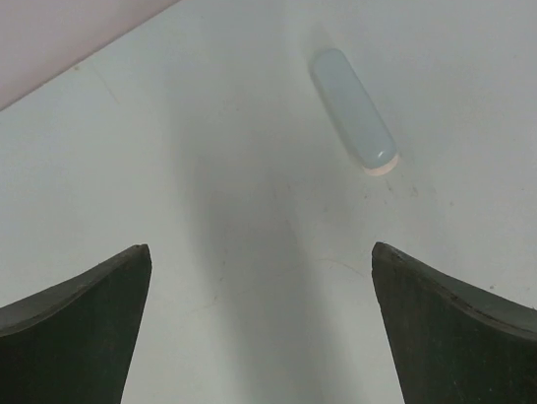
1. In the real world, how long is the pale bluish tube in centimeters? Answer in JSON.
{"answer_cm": 11.6}
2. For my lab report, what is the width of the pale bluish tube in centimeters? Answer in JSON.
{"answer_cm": 3.3}
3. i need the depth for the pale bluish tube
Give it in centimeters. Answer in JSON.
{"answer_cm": 30.2}
